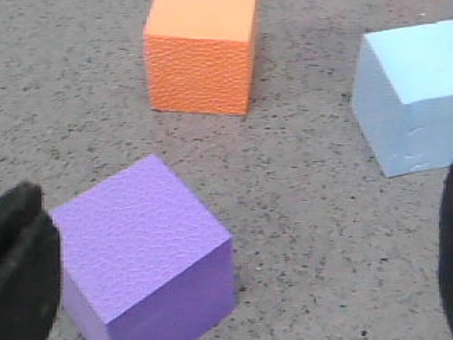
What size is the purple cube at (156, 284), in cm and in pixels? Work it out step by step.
Real size ≈ 8.1 cm
Endpoints: (90, 188), (194, 339)
Size in the image = √((194 − 90)² + (339 − 188)²) = 183 px
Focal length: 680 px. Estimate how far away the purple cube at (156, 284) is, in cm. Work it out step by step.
Depth = focal length × real size ÷ size in the image = 680 × 8.1 ÷ 183 = 30.1 cm
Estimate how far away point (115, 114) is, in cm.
41.5
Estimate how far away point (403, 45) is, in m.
0.38
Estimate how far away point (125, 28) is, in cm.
47.9
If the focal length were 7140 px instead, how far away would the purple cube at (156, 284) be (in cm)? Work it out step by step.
Depth = focal length × real size ÷ size in the image = 7140 × 8.1 ÷ 183 = 316.0 cm
